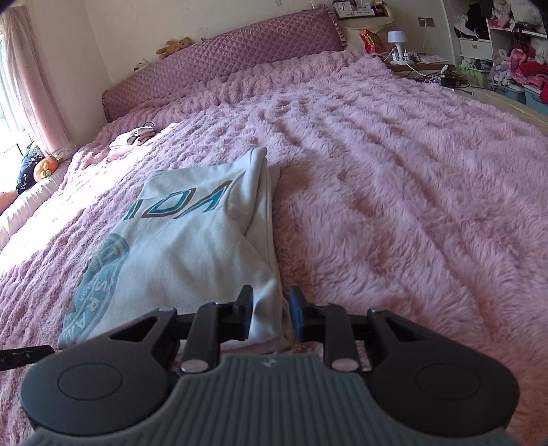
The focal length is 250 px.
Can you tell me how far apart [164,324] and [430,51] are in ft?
8.643

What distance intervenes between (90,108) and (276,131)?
2.057 m

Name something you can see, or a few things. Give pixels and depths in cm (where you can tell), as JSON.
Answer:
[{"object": "shirt", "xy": [191, 246]}, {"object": "toy", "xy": [40, 168]}, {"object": "lamp", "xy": [397, 41], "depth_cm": 94.5}, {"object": "quilted headboard", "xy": [222, 65], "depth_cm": 157.1}]

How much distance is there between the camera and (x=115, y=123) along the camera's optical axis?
4.923 ft

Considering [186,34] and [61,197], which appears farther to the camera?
[186,34]

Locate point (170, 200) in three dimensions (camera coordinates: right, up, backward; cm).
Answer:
(-14.1, 4.5, -34.4)

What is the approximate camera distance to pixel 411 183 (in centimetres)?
23.3

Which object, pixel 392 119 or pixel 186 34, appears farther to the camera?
pixel 186 34

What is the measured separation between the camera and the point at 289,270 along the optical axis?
20.2 centimetres

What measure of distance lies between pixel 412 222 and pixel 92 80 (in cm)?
256.9

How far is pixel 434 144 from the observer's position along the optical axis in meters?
0.281

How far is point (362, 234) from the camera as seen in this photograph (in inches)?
8.11

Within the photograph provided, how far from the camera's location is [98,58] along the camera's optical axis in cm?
161.1

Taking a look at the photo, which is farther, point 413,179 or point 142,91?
point 142,91

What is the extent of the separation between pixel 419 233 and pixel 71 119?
7.150 feet

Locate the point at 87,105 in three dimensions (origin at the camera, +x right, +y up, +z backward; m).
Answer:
(-1.520, 1.051, -1.547)

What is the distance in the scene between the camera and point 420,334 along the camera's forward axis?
0.219ft

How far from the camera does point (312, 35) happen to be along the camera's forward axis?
1402 millimetres
